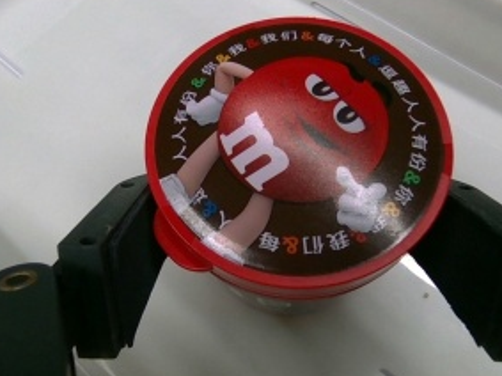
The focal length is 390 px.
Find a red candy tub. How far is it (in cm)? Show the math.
Location: (298, 151)
Opposite edges: (146, 158), (451, 158)
Span in the image = 451 − 146 = 305 px
Physical span ≈ 6.0 cm
Depth = focal length × physical span ÷ span in the image = 390 × 6.0 ÷ 305 = 7.7 cm
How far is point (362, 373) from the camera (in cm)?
13.0
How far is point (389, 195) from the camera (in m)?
0.072
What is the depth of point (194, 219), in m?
0.072
